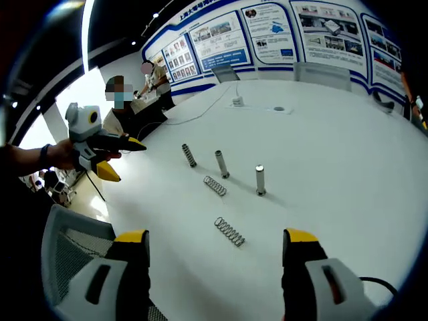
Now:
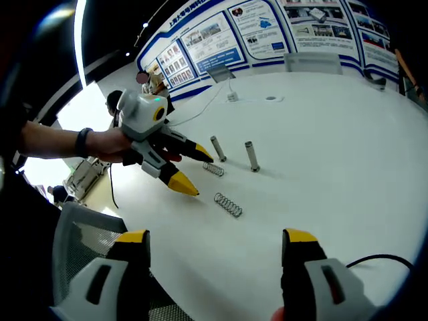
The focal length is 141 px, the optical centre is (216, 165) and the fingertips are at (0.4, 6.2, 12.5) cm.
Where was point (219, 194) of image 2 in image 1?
[220, 219]
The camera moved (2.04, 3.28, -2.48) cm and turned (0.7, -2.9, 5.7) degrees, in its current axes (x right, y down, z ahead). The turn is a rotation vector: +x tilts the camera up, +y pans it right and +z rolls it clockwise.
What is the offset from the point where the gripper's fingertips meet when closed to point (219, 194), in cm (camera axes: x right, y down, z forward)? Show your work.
Same point in image 1: (220, 219)
Lens distortion: small
Corrected for the turn = (220, 219) rotated by (-0.7, 2.9, -5.7) degrees = (233, 220)
Shift in y = 220 - 194 = 26 px
Pixels from centre = 220 - 165 = 55 px
Depth = (focal length * move down - pixels from centre * move ahead) / shift = (141 * 3.28 - 55 * (-2.48)) / 26 = (462.48 - (-136.4)) / 26 = 598.88 / 26 = 23.0 cm
Right of the camera = (x - centre x) * depth / focal length = (219 - 216) * 23.0 / 141 = 0.5 cm
Down from the camera = (y - centre y) * depth / focal length = (194 - 165) * 23.0 / 141 = 4.7 cm
Offset = (right, down, depth) - fingertips = (0.5, 4.7, 23.0) - (0.4, 6.2, 12.5) = (0.1, -1.5, 10.5) cm
Between the fingers? no
